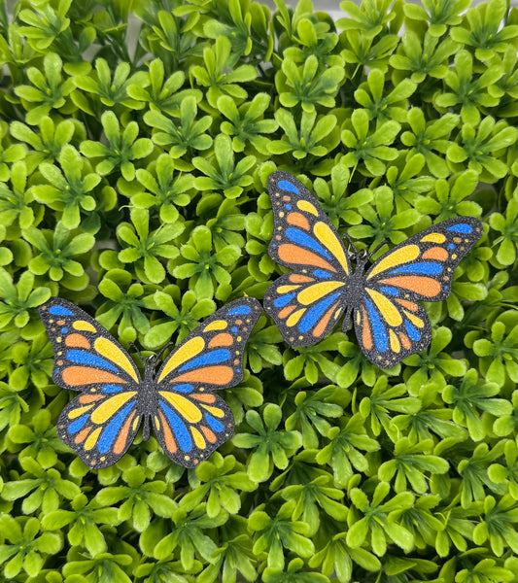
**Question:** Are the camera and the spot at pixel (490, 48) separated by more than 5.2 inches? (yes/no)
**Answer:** Yes

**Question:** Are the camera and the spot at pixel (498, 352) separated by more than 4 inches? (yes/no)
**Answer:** Yes

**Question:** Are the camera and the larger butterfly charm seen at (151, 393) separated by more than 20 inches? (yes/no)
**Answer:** No

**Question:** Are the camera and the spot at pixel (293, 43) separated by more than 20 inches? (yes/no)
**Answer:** No

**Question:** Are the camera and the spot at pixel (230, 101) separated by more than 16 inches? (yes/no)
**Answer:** No

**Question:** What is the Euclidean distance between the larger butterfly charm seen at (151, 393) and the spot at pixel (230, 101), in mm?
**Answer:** 78 millimetres

